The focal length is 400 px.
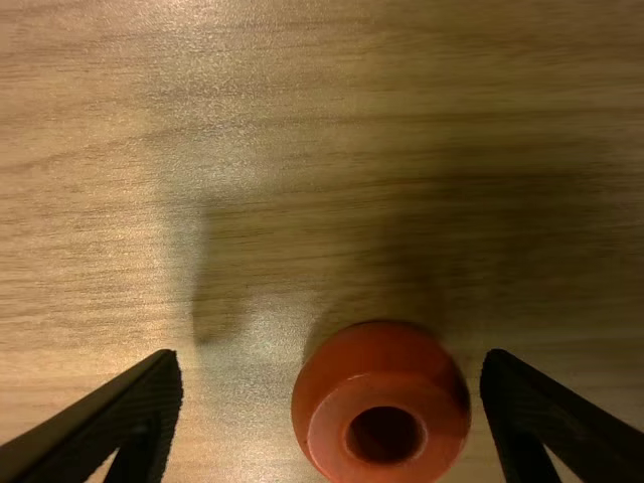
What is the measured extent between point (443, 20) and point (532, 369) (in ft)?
0.24

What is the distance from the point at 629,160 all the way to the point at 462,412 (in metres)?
0.07

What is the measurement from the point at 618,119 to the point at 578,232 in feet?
0.09

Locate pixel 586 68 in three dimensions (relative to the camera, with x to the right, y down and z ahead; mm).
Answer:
(55, -36, 82)

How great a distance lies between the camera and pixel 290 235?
95 millimetres

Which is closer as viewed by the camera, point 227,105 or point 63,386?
point 227,105

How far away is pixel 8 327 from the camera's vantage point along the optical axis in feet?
0.34

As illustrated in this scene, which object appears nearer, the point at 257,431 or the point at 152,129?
the point at 152,129

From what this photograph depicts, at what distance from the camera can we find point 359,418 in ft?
0.31

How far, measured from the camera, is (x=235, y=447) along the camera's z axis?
11.7 centimetres

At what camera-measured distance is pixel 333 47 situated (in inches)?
3.19

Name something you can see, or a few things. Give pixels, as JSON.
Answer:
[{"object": "orange ring", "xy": [388, 358]}]

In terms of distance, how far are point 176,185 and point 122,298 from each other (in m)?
0.03

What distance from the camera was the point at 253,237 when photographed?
9.5 cm

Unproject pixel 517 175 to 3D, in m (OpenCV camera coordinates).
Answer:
(0.044, -0.015, 0.090)

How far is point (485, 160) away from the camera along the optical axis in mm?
88

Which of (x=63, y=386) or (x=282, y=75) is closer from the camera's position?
(x=282, y=75)

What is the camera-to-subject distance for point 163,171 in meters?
0.09
